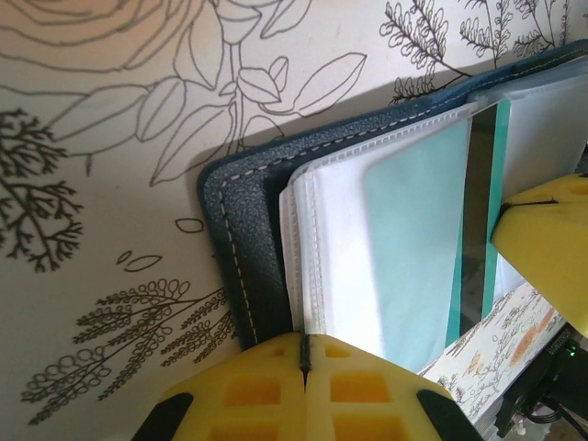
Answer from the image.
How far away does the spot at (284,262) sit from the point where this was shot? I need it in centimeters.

7.7 cm.

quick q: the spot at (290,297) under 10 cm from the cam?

Yes.

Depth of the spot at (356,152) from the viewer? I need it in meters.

0.074 m.

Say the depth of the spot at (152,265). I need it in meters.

0.064 m.

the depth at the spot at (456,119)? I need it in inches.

3.5 in.

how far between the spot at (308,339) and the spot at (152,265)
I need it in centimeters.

4.2 cm.

